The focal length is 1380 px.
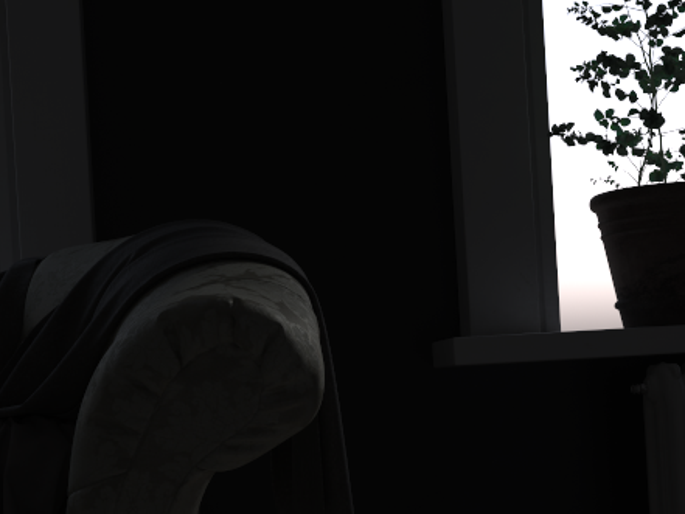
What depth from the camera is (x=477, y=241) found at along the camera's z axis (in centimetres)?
351

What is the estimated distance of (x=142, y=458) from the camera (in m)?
1.86

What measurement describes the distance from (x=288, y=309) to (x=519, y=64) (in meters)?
1.74

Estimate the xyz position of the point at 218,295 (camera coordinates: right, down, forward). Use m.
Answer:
(-0.17, 0.05, 1.90)

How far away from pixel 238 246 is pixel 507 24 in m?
1.51

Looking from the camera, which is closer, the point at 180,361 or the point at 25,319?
the point at 180,361

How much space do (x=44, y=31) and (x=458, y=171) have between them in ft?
3.58

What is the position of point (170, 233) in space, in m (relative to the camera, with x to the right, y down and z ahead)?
(-0.31, -0.04, 2.47)

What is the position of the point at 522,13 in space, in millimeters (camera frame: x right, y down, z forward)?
(460, -619, 3632)

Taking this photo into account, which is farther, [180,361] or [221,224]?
[221,224]

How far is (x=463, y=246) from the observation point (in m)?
3.53

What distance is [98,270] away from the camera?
2.55 meters

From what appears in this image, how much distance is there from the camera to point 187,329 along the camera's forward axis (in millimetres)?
1869

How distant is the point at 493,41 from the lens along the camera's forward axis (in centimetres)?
357

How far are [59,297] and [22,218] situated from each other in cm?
83

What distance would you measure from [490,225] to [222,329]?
174 centimetres

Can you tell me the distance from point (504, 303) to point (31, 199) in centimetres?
121

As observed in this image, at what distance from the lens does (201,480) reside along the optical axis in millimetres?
1872

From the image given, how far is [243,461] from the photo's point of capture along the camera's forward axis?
6.20 feet

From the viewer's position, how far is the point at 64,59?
3448 millimetres
